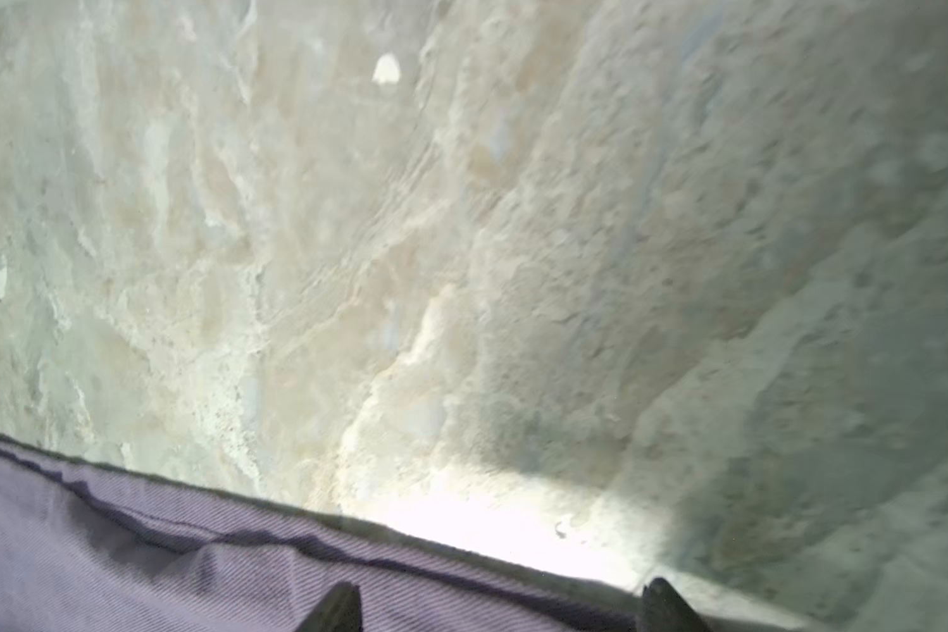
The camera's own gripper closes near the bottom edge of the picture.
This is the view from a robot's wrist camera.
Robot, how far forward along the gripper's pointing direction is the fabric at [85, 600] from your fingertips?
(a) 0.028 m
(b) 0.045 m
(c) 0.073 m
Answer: (c) 0.073 m
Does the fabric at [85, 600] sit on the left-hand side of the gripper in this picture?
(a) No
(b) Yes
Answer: (b) Yes
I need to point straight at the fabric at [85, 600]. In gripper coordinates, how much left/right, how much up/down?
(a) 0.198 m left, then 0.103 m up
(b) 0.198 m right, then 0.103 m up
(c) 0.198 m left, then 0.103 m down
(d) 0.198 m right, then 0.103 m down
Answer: (c) 0.198 m left, then 0.103 m down
